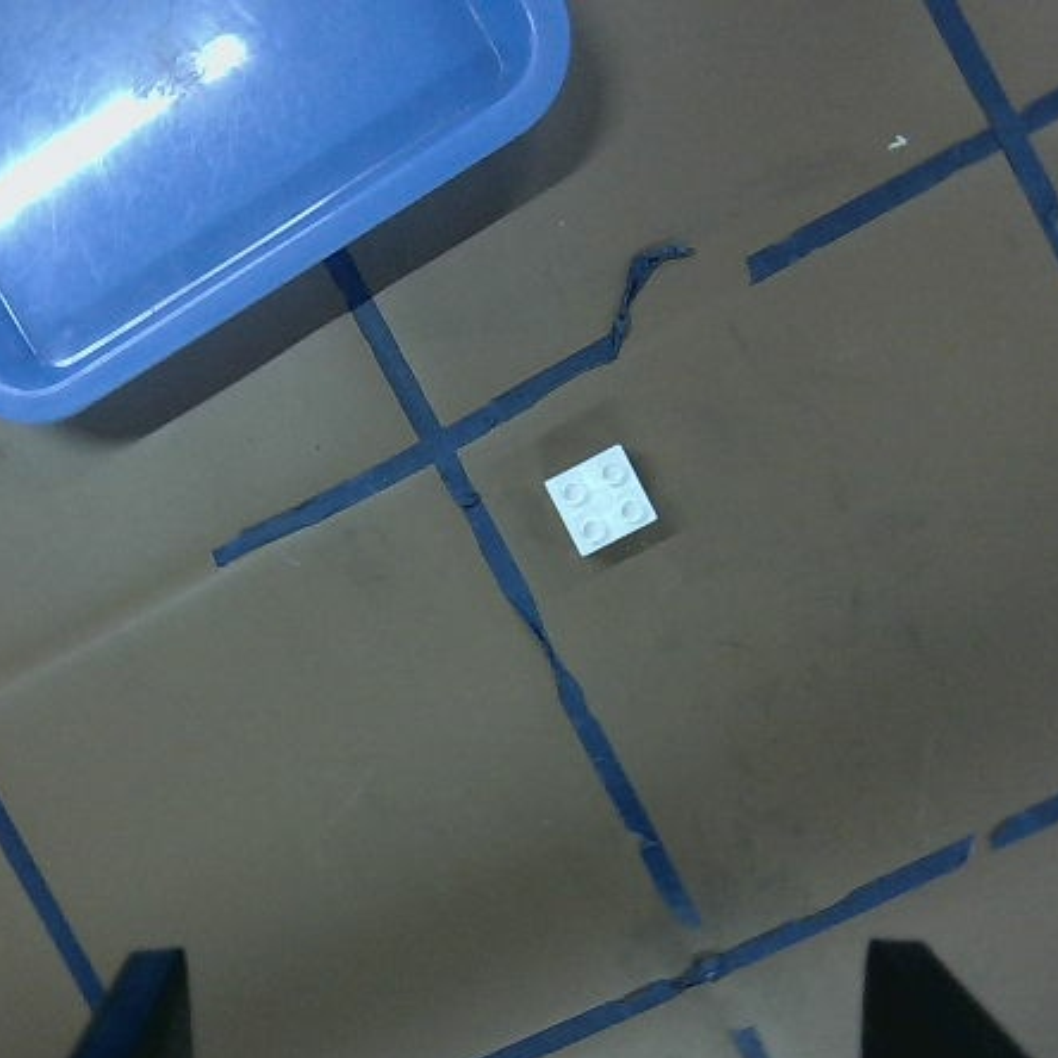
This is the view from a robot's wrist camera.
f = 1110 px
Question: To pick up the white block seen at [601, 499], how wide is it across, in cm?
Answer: Approximately 3.1 centimetres.

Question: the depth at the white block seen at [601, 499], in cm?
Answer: 41.0 centimetres.

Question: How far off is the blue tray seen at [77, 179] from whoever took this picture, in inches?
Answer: 17.2 inches from the camera.

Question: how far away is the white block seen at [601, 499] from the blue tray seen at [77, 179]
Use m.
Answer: ~0.241 metres

